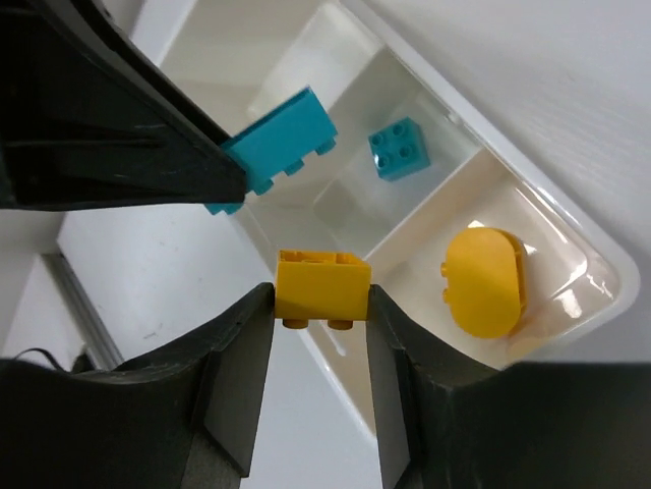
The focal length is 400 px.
**Question:** First claim: the teal rounded plastic block at (399,150) is closer to the camera than the yellow plastic brick at (319,284). Second claim: the yellow plastic brick at (319,284) is closer to the camera than the teal rounded plastic block at (399,150). Which should be accepted, the second claim or the first claim?
**Answer:** the second claim

**Question:** When rendering a z-buffer whose values increase with distance from the camera, which has the larger value, the yellow plastic brick at (319,284) or the teal rounded plastic block at (399,150)?
**Answer:** the teal rounded plastic block

